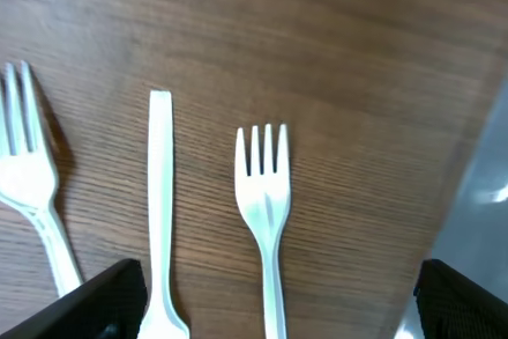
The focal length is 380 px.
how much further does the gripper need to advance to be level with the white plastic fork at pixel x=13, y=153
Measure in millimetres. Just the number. 71
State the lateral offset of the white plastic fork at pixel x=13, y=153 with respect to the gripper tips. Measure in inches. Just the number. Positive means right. -4.6
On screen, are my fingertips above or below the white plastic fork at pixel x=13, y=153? below
